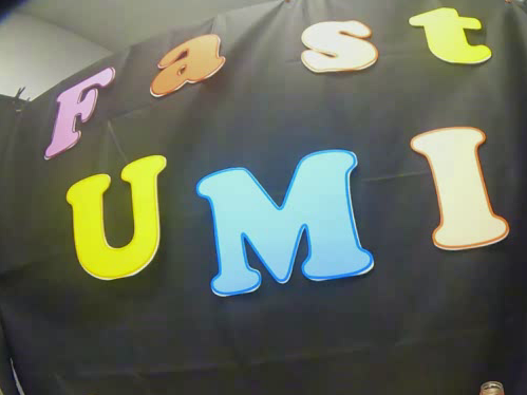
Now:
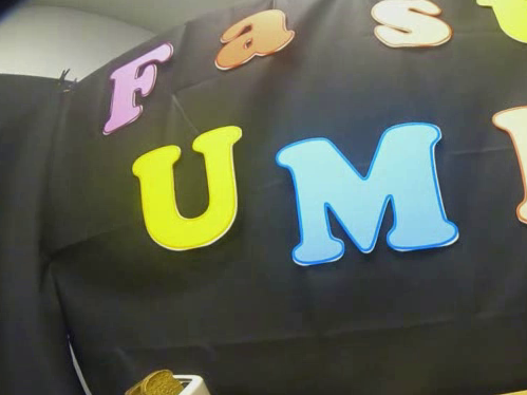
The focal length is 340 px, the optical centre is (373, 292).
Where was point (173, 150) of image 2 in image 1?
[104, 179]
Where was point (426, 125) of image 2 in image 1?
[342, 152]
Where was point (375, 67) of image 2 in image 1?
[298, 93]
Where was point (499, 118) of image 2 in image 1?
[417, 142]
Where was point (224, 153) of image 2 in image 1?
[149, 183]
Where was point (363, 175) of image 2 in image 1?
[279, 205]
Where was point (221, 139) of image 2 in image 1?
[147, 169]
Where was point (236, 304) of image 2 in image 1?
[159, 333]
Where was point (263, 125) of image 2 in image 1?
[187, 154]
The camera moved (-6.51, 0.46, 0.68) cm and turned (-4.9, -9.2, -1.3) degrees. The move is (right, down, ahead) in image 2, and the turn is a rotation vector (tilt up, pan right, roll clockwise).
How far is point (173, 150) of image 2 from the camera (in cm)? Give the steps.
In image 1: (104, 179)
Lens distortion: too large to triangulate
Depth by eye: about 65.6 cm
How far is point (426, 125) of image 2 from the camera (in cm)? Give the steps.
In image 1: (342, 152)
Lens distortion: too large to triangulate
Depth by eye: about 63.9 cm
